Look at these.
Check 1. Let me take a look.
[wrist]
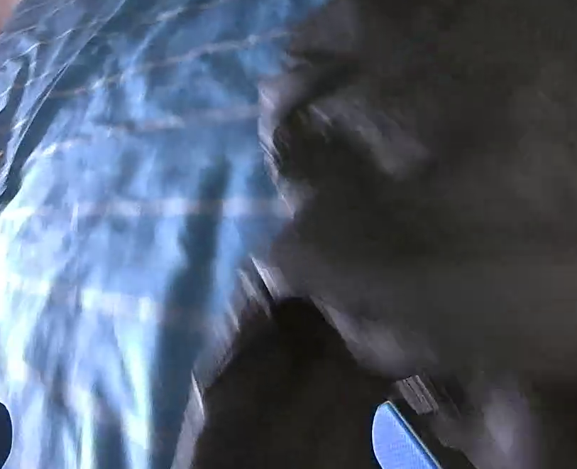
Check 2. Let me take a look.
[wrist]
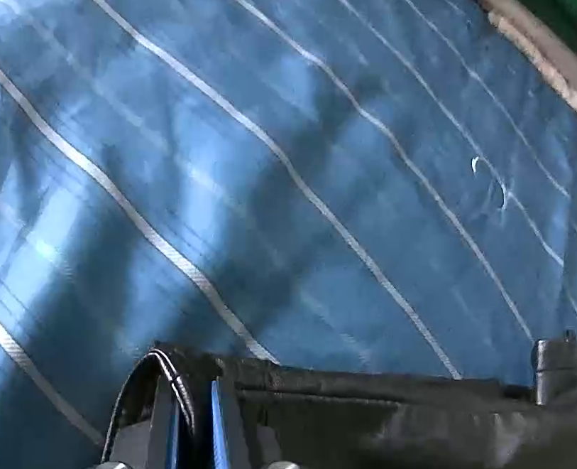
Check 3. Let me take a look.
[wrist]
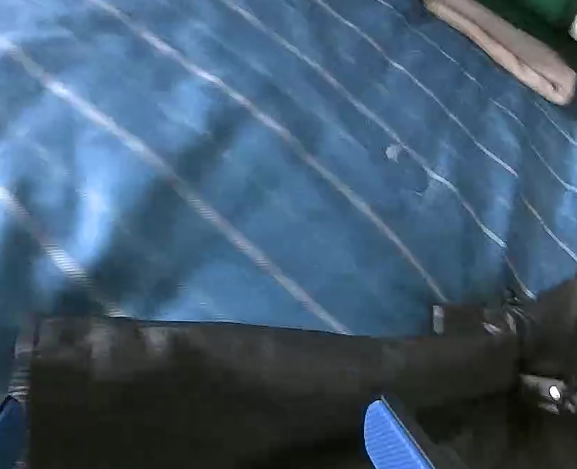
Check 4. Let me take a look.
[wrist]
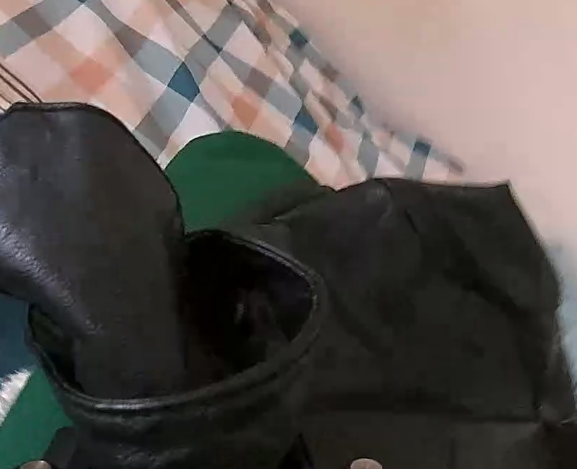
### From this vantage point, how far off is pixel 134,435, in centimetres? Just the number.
5.9

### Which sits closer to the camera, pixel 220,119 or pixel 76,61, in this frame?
pixel 76,61

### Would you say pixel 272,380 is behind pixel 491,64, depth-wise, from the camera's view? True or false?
false

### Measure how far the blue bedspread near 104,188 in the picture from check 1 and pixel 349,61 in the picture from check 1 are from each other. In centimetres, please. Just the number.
20.3

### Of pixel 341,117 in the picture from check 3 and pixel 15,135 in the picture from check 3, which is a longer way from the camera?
pixel 341,117 in the picture from check 3

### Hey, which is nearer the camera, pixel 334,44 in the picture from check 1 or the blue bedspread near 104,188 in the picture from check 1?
pixel 334,44 in the picture from check 1

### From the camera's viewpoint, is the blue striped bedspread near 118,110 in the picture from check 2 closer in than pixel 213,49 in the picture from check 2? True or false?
true

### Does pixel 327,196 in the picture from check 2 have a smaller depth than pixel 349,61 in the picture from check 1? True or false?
true

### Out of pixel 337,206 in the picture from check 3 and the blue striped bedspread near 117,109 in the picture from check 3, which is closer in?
blue striped bedspread near 117,109 in the picture from check 3

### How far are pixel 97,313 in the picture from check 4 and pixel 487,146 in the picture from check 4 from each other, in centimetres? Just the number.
85.7

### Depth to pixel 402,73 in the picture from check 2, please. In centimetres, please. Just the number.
27.0

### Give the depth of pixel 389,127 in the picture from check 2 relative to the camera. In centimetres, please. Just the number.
25.0

